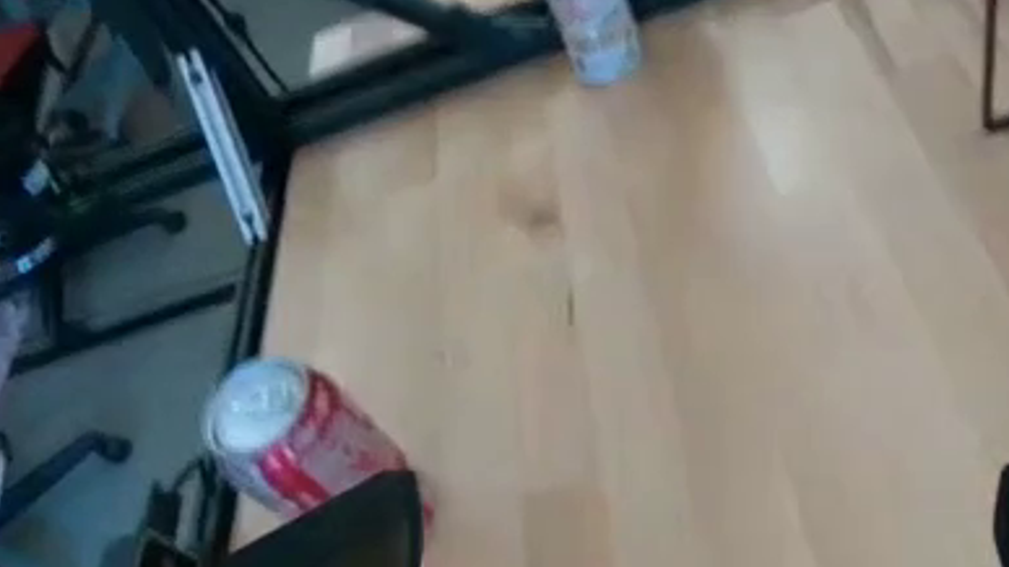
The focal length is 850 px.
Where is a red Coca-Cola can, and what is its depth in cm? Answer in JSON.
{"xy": [295, 440], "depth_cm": 37.7}
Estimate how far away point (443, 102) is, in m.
0.722
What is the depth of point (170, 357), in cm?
198.7
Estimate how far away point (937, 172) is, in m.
0.512
